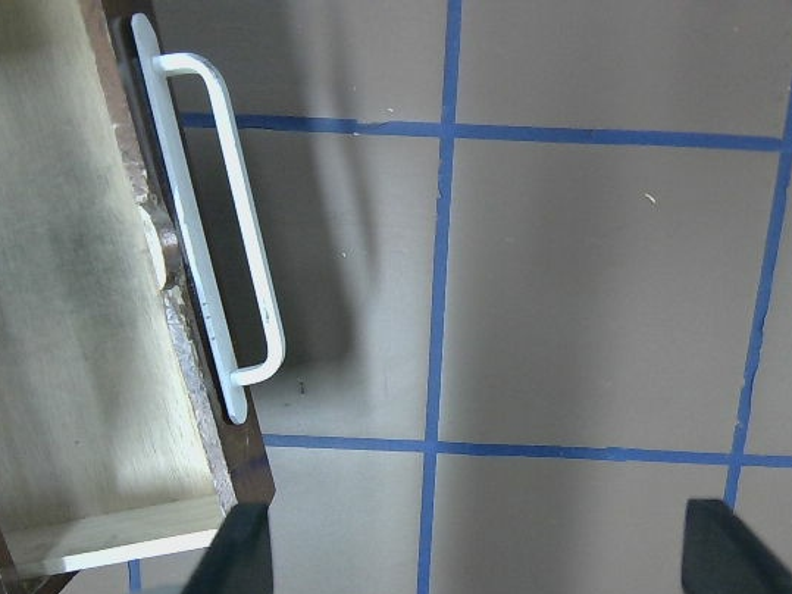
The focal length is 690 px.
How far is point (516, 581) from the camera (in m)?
0.553
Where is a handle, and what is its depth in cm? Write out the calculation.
Position in the image: (157, 65)
Edge pixels: (178, 53), (256, 382)
Apparent size = √((256 - 178)² + (382 - 53)²) = 338 px
Physical size ≈ 16.5 cm
Distance = focal length × physical size / apparent size = 690 × 16.5 / 338 = 33.7 cm
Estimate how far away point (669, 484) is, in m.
0.540
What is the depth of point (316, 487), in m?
0.532
